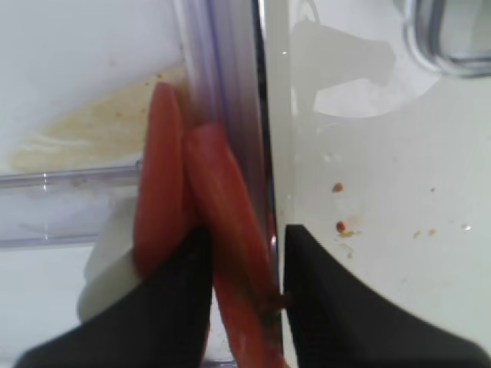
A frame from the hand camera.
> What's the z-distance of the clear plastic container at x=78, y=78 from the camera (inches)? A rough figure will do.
Looks like 5 inches.
